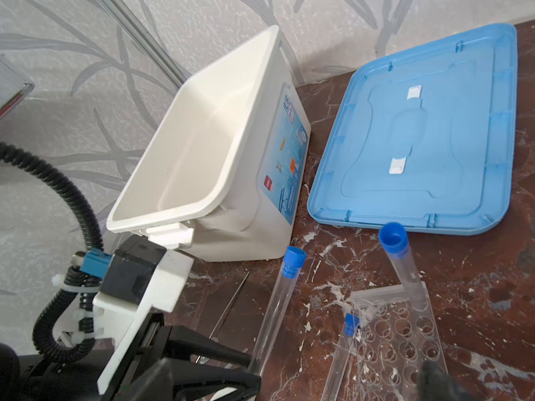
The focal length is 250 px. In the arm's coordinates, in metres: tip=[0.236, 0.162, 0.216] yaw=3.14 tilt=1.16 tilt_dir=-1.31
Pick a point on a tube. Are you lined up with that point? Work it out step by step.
Tube: at (294, 259)
Spot straight below the gripper: (399, 400)
Error right in the picture: about -0.028 m
Error up in the picture: about 0.079 m
Picture right, in the arm's axes = (cos(yaw), sin(yaw)) = (cos(3.14), sin(3.14)) = (-1.000, 0.002)
Picture up, in the arm's axes = (-sin(yaw), cos(yaw)) = (-0.002, -1.000)
Move = error right * picture right + error up * picture up = -0.028 * (-1.000, 0.002) + 0.079 * (-0.002, -1.000) = (0.028, -0.079) m
New position = tip + move = (0.236, 0.162) + (0.028, -0.079) = (0.264, 0.083) m
Length of the move = sqrt(0.028^2 + (-0.079)^2) = 0.084 m
Lined up (within 0.02 m)? 0.084 >= 0.02, so no
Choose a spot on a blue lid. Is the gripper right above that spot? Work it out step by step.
Blue lid: at (417, 163)
Spot straight below the gripper: (399, 400)
Error right in the picture: about 0.089 m
Error up in the picture: about 0.253 m
Picture right, in the arm's axes = (cos(yaw), sin(yaw)) = (cos(3.14), sin(3.14)) = (-1.000, 0.002)
Picture up, in the arm's axes = (-sin(yaw), cos(yaw)) = (-0.002, -1.000)
Move = error right * picture right + error up * picture up = 0.089 * (-1.000, 0.002) + 0.253 * (-0.002, -1.000) = (-0.090, -0.253) m
New position = tip + move = (0.236, 0.162) + (-0.090, -0.253) = (0.146, -0.091) m
Length of the move = sqrt((-0.090)^2 + (-0.253)^2) = 0.269 m
Lined up (within 0.02 m)? 0.269 >= 0.02, so no
